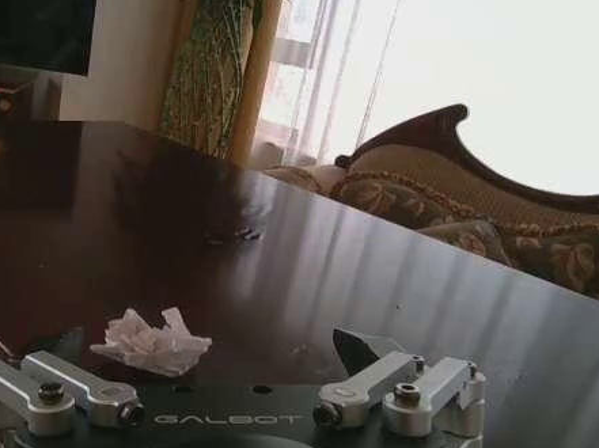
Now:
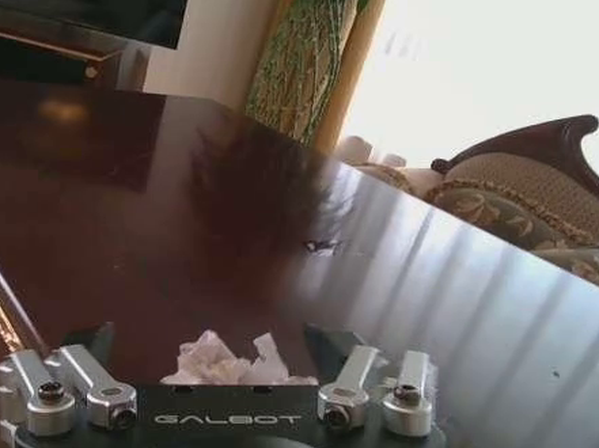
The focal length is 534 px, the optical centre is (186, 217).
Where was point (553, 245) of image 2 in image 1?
[443, 220]
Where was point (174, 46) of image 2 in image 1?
[85, 73]
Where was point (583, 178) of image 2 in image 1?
[461, 160]
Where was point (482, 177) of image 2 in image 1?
[379, 167]
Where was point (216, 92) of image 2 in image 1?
[130, 115]
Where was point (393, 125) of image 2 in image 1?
[299, 129]
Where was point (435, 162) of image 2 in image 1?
[338, 158]
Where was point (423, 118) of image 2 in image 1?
[325, 120]
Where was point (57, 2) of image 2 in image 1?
out of view
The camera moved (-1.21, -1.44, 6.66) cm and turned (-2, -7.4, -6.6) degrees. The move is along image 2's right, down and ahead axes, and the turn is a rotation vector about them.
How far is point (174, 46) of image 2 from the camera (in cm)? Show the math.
Same point in image 1: (85, 73)
Lens distortion: small
With the camera's turn undone = (85, 73) rotated by (2, 7.4, 6.6) degrees = (172, 48)
Parallax in x = 172 − 174 = -2 px, too small to triangulate
Depth by eye ≈ 230.9 cm
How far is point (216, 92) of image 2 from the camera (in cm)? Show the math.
Same point in image 1: (130, 115)
Lens distortion: small
With the camera's turn undone = (130, 115) rotated by (2, 7.4, 6.6) degrees = (212, 94)
Parallax in x = 212 − 216 = -4 px, too small to triangulate
Depth by eye ≈ 288.6 cm
